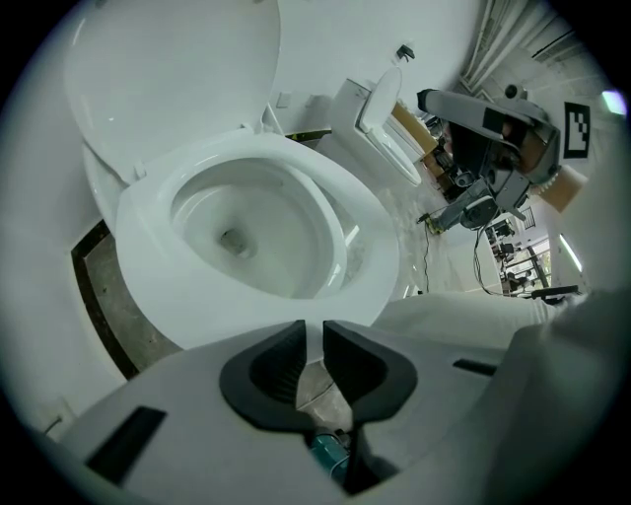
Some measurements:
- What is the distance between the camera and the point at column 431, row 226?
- 170 cm
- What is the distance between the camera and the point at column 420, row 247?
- 138 cm
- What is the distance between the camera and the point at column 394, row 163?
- 69 cm
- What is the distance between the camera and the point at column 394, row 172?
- 73 cm
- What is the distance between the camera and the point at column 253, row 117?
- 26 cm
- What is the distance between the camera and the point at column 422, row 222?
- 163 cm
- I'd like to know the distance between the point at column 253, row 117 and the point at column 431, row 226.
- 225 cm
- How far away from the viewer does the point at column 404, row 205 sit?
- 152 cm
